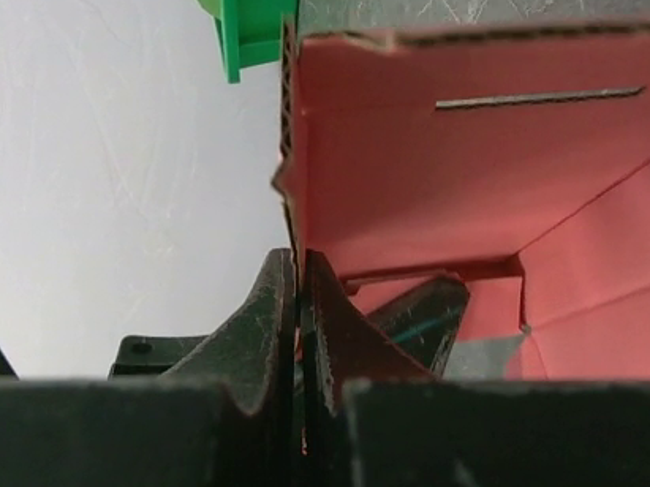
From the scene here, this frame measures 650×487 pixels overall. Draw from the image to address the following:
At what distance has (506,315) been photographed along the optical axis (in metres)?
0.208

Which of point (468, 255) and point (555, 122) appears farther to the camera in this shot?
point (468, 255)

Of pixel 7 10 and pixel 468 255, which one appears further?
pixel 7 10

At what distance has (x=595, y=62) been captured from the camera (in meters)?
0.098

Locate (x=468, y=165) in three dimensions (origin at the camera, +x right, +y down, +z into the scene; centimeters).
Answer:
(3.1, -1.7, 13.2)

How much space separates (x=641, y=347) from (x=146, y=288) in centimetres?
64.0

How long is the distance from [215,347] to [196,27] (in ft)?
2.187

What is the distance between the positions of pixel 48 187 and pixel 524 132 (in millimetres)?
672

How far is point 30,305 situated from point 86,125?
21.6 centimetres

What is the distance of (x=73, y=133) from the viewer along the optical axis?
2.251ft

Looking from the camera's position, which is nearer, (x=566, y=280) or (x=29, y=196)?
(x=566, y=280)

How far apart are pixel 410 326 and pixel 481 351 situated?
0.252 ft

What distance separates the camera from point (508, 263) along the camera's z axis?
20.2cm

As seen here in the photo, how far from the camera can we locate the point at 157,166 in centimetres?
70.8

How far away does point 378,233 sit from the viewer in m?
0.163

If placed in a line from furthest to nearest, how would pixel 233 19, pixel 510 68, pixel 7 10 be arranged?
pixel 7 10 → pixel 233 19 → pixel 510 68

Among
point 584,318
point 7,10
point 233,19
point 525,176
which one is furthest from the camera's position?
point 7,10

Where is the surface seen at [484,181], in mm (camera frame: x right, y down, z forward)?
(36, -14, 141)

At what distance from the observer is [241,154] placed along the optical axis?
72.1 cm

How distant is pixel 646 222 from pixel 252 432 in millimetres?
128

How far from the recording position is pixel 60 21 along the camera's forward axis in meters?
0.665

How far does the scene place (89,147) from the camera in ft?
2.269

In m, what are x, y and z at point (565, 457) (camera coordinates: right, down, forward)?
(0.012, 0.011, 0.033)
